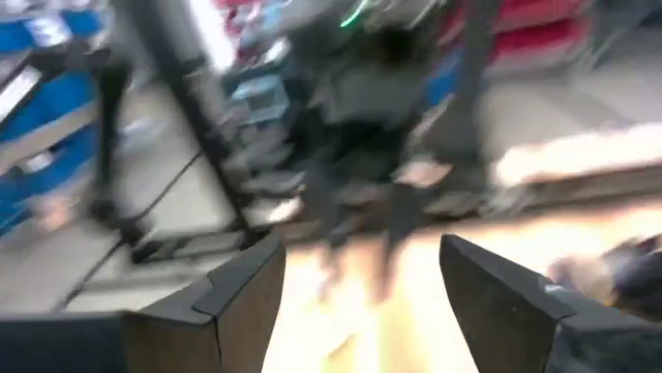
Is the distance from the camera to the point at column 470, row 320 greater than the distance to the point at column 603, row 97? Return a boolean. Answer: False
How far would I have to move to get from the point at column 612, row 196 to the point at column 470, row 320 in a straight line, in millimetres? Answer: 532 mm.
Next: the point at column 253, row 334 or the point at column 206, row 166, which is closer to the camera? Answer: The point at column 253, row 334.
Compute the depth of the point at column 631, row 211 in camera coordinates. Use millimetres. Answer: 456 mm.
